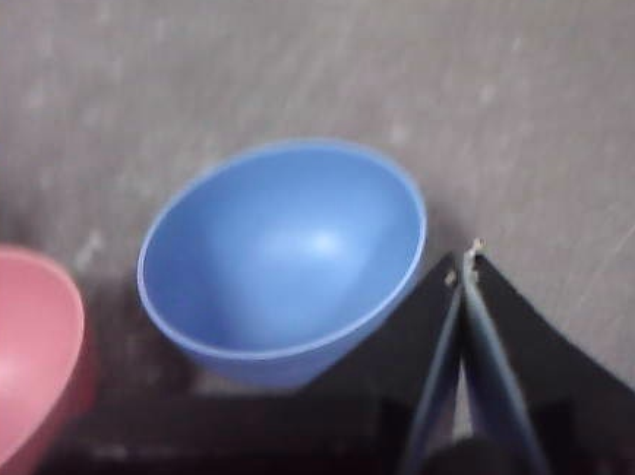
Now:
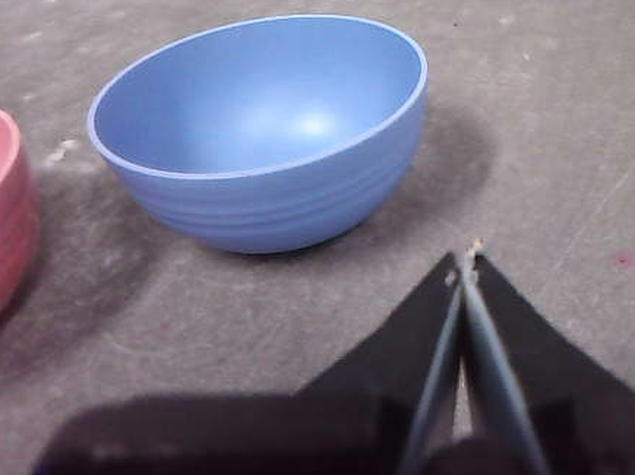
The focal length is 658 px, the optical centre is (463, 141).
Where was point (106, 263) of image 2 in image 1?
[149, 382]
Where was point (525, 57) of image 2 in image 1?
[504, 144]
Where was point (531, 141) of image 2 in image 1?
[509, 247]
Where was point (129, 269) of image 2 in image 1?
[171, 387]
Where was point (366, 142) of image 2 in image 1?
[379, 318]
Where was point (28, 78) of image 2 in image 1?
[42, 155]
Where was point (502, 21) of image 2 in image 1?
[482, 96]
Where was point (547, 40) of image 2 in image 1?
[523, 122]
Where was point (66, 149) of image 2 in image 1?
[93, 248]
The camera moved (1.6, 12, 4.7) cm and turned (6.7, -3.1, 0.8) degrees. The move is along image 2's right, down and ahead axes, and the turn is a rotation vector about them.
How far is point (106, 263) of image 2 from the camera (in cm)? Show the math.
In image 1: (149, 382)
Lens distortion: small
With the camera's turn undone = (149, 382) rotated by (-6.7, 3.1, -0.8) degrees = (181, 471)
Disparity in y = 471 − 263 = 208 px
Pixels from centre = 471 − 141 = 330 px
Depth = (focal length × move down − pixels from centre × move ahead) / disparity = (658 × 12 − 330 × 4.7) / 208 = (7896 − 1551) / 208 = 6345 / 208 = 30.5 cm
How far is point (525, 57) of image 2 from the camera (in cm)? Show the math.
In image 1: (504, 144)
Lens distortion: small
With the camera's turn undone = (504, 144) rotated by (-6.7, 3.1, -0.8) degrees = (541, 221)
Disparity in y = 221 − 57 = 164 px
Pixels from centre = 221 − 141 = 80 px
Depth = (focal length × move down − pixels from centre × move ahead) / disparity = (658 × 12 − 80 × 4.7) / 164 = (7896 − 376) / 164 = 7520 / 164 = 45.9 cm
